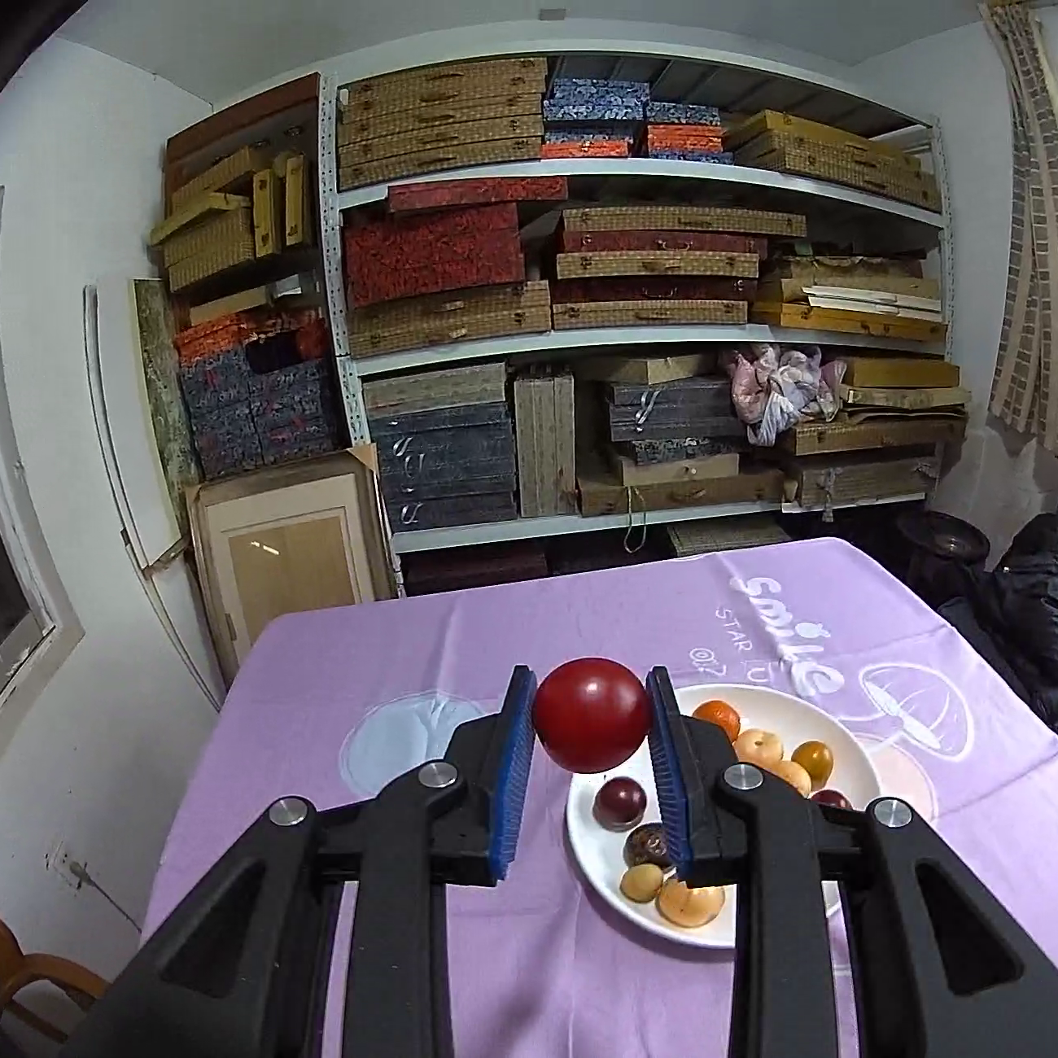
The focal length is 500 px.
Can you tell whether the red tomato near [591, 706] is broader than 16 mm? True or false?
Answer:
true
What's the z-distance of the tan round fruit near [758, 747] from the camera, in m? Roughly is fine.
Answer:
approx. 0.39 m
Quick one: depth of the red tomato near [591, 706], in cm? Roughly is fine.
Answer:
approx. 11 cm
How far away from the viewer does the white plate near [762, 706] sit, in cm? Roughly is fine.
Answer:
approx. 45 cm
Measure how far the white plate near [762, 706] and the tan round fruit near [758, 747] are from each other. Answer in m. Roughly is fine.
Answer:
approx. 0.06 m
